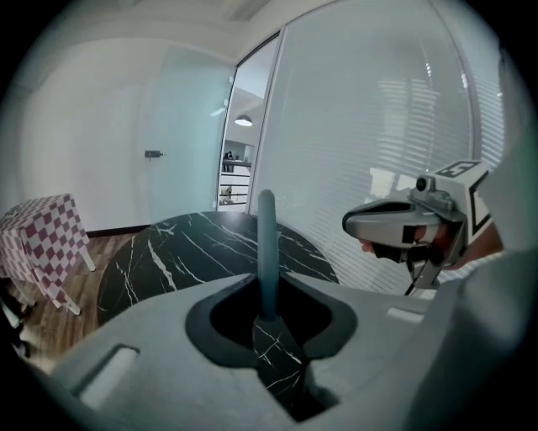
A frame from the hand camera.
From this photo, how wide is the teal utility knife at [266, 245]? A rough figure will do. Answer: 0.02 meters
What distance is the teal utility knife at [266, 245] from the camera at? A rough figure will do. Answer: 0.11 meters
